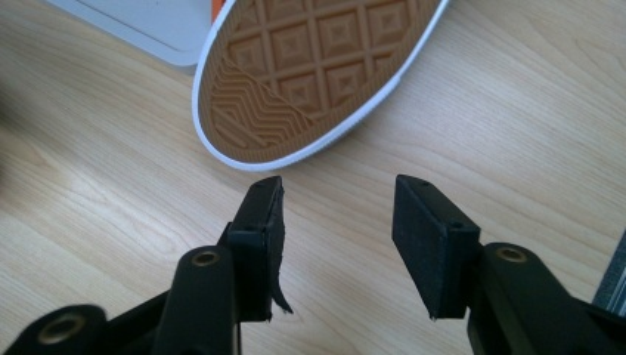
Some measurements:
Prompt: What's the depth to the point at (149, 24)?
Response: ~20.6 cm

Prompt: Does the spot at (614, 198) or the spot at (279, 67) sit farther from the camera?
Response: the spot at (614, 198)

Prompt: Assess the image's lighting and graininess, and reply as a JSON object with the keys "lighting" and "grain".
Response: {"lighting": "soft and fairly even, dimmer toward the left edge", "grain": "slightly grainy"}

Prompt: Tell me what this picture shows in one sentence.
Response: An open black gripper is over a light wooden surface, facing the brown sole of a white-edged shoe.

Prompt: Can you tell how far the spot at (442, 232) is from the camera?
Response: ~7.2 cm

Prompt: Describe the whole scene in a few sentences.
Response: A shoe with a brown patterned sole and a white rim lies with its sole facing the camera on a light wood-grain surface, beside part of a pale, smooth-edged object at the top left. Two black gripper fingers reach in from the bottom, open and empty, and a bit of something dark blue shows at the right edge.

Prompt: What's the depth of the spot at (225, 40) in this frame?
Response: ~16.3 cm

